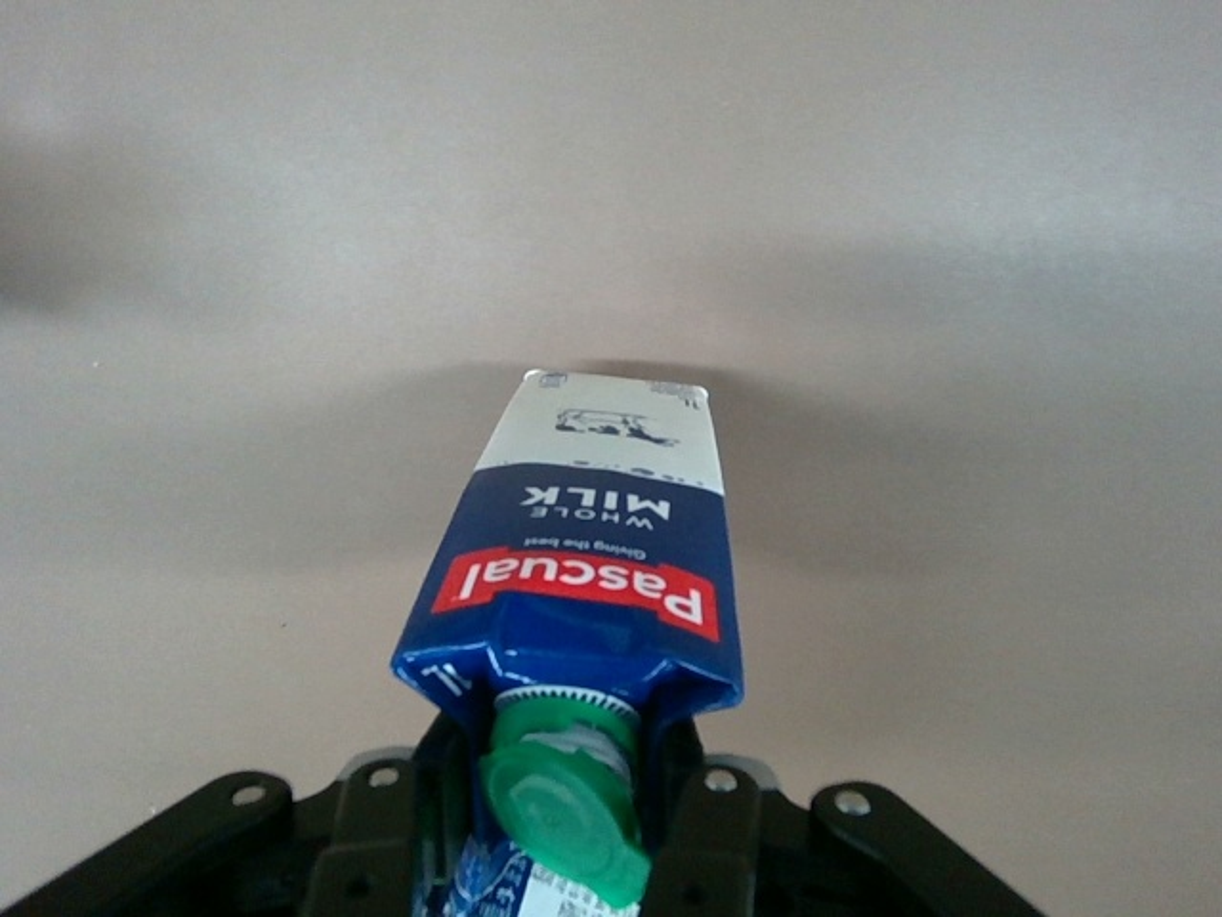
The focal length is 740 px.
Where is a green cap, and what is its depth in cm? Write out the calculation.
Location: (562, 803)
Edge pixels: (494, 812), (631, 796)
Size in the image = sqrt((631 - 494)**2 + (812 - 796)**2) = 138 px
Actual size ~ 2.5 cm
Distance = focal length * actual size / size in the image = 740 * 2.5 / 138 = 13.4 cm
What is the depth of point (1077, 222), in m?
0.34
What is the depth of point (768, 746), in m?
0.42
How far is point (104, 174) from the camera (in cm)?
33.5
